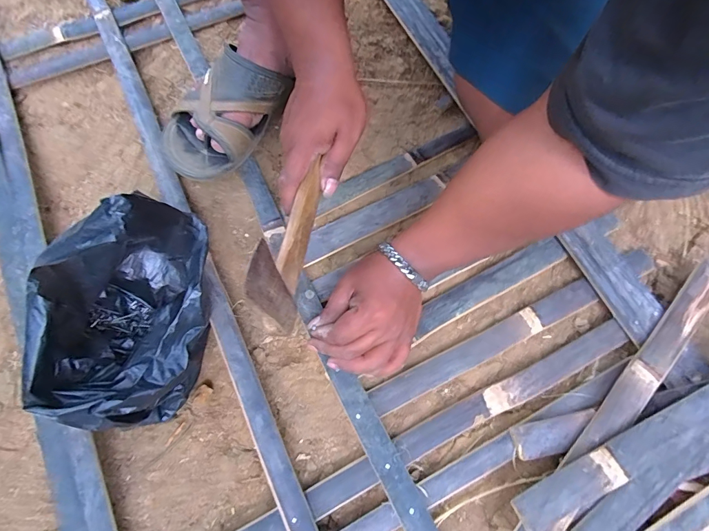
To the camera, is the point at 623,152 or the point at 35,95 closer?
the point at 623,152

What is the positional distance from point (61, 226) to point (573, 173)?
557mm

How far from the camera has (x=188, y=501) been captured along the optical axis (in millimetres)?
379

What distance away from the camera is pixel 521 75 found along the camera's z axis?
0.36 meters

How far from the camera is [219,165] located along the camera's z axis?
0.45m

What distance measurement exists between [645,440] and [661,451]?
17 millimetres

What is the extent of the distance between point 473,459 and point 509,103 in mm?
356

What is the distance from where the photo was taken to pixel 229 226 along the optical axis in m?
0.48

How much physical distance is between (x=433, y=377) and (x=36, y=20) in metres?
0.75

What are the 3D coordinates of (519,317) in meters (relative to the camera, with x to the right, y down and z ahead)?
(0.186, 0.059, 0.434)

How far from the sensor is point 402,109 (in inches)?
21.76

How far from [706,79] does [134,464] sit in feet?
1.71

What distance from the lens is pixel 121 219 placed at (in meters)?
0.28

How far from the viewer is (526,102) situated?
367mm

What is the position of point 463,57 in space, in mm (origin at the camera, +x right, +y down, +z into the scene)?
(117, -224, 418)

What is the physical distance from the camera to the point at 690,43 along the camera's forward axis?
164 millimetres

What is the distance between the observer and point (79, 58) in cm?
53.8

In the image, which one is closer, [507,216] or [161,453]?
[507,216]

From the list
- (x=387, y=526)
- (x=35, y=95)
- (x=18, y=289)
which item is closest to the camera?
(x=387, y=526)

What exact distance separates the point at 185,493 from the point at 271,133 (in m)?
0.43

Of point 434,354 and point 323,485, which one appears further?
point 434,354

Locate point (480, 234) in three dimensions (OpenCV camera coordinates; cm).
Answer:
(10.5, -2.6, 32.0)

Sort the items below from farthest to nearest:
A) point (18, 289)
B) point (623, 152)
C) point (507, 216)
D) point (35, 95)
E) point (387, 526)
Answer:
point (35, 95)
point (18, 289)
point (387, 526)
point (507, 216)
point (623, 152)
